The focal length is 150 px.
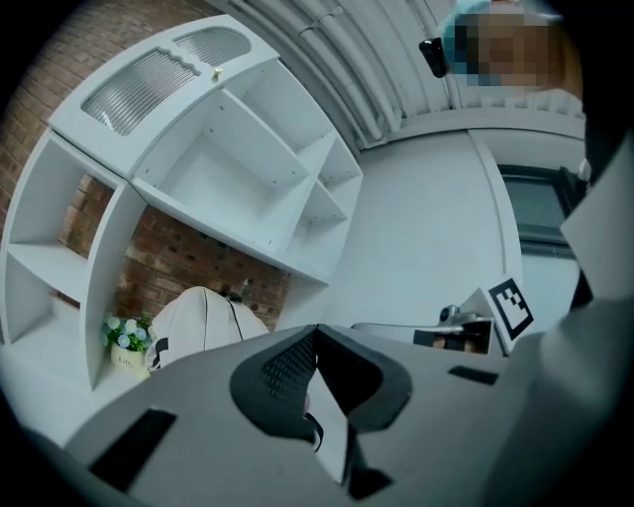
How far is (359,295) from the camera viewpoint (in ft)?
2.764

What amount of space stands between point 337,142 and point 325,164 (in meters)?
0.173

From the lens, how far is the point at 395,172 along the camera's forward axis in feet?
3.429

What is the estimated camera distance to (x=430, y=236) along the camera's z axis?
722mm

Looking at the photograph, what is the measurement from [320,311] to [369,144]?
1.400 m

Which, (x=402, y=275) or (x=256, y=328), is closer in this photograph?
(x=256, y=328)

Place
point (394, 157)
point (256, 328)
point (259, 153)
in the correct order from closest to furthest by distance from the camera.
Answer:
point (256, 328)
point (259, 153)
point (394, 157)

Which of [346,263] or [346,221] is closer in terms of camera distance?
[346,221]

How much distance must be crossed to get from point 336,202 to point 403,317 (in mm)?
640

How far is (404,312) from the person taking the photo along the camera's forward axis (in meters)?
0.659

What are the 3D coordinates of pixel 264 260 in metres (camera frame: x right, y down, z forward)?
(-0.218, 0.034, 0.609)

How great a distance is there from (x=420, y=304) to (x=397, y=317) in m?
0.130

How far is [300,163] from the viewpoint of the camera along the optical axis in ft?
1.502

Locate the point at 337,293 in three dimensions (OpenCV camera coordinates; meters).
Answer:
(0.131, 0.263, 0.937)

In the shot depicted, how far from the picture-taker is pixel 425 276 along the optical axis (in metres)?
0.664

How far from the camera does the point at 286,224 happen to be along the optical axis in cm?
45.6

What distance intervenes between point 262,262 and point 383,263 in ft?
2.211

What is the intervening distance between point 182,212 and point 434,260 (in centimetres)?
99.3

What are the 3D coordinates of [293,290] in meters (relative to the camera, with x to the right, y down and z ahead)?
(-0.119, 0.195, 0.751)

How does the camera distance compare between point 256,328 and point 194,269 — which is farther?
point 194,269

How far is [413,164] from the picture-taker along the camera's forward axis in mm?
966

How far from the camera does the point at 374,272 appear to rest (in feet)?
2.769

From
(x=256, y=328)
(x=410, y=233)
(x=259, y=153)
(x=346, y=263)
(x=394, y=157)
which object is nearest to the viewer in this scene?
(x=256, y=328)
